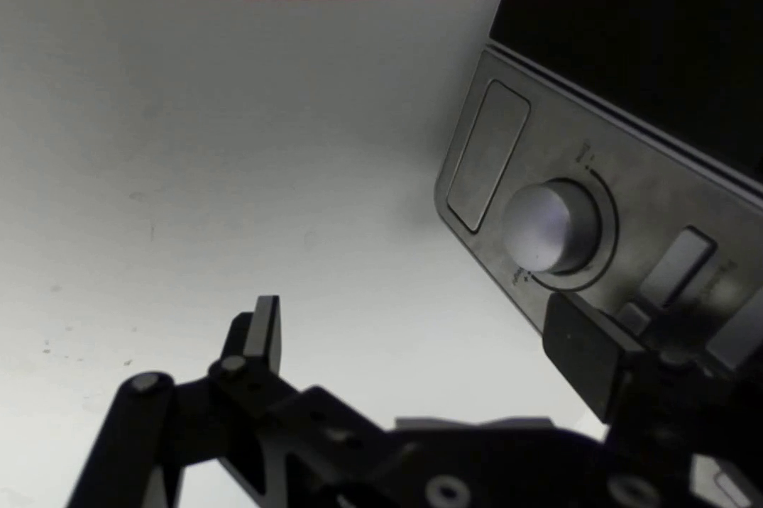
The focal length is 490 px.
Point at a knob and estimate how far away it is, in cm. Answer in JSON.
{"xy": [550, 228], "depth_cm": 15.7}
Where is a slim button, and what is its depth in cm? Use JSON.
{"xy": [676, 267], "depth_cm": 13.1}
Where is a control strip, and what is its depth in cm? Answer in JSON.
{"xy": [656, 192], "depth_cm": 13.5}
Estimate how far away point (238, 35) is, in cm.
18.0
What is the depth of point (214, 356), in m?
0.286
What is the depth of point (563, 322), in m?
0.145
